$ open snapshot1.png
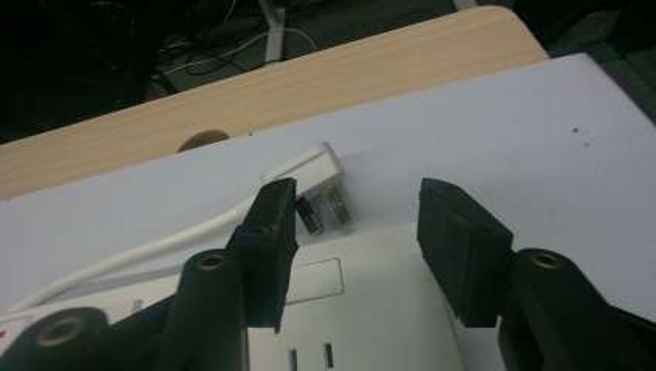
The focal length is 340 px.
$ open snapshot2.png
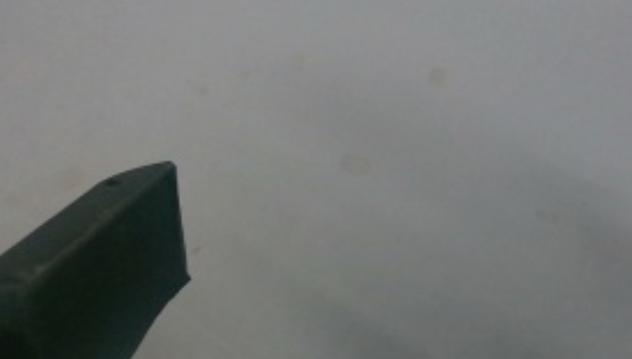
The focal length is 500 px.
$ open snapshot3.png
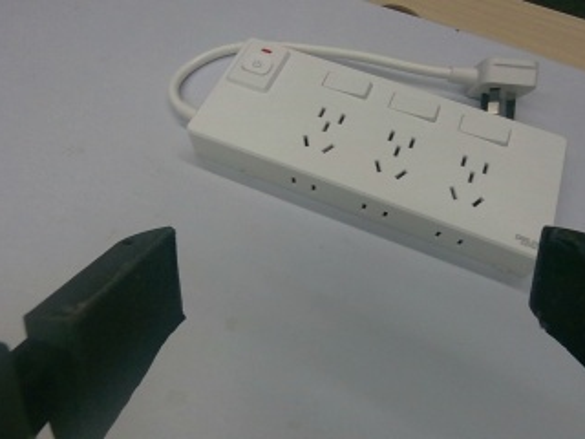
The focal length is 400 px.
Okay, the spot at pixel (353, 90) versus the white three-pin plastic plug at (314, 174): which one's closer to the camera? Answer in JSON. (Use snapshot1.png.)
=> {"answer": "white three-pin plastic plug at (314, 174)"}
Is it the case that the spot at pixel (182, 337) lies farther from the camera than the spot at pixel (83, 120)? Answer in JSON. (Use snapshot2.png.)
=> {"answer": false}
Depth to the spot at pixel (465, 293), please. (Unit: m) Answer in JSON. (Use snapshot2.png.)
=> {"answer_m": 0.132}
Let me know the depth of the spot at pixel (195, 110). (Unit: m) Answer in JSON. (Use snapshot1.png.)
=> {"answer_m": 0.287}
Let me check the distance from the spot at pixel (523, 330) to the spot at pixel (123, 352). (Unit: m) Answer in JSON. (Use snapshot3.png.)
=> {"answer_m": 0.203}
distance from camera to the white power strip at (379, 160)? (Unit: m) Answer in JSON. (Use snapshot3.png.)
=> {"answer_m": 0.224}
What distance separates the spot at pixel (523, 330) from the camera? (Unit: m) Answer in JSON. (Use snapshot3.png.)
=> {"answer_m": 0.203}
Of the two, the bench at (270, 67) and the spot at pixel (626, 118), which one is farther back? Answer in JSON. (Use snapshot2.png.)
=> {"answer": "bench at (270, 67)"}
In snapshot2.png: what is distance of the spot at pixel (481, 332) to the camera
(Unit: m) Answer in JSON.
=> {"answer_m": 0.127}
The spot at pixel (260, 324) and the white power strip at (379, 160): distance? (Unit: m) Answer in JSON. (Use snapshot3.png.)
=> {"answer_m": 0.112}
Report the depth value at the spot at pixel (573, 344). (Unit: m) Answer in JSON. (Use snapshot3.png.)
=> {"answer_m": 0.079}
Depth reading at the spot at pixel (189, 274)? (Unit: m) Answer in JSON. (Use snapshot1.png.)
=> {"answer_m": 0.064}
